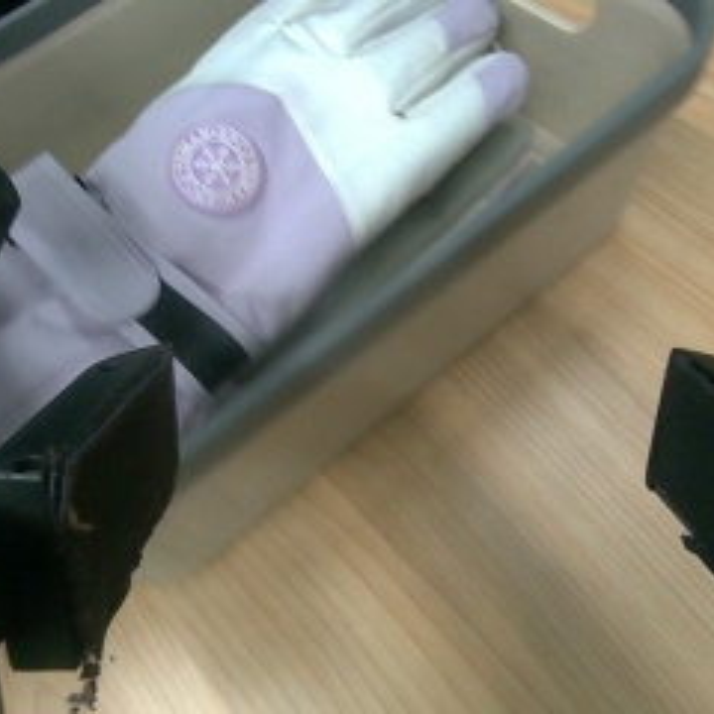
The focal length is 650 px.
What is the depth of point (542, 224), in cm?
19.5
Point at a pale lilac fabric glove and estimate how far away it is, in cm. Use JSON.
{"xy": [343, 96], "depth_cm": 21.4}
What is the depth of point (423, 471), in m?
0.23
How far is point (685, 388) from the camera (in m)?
0.09
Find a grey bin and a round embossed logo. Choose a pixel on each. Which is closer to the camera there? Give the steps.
Grey bin: at (501, 230), depth ~ 17.1 cm
Round embossed logo: at (218, 162), depth ~ 20.4 cm
Comparison: 17.1 < 20.4
Closer to the camera: grey bin
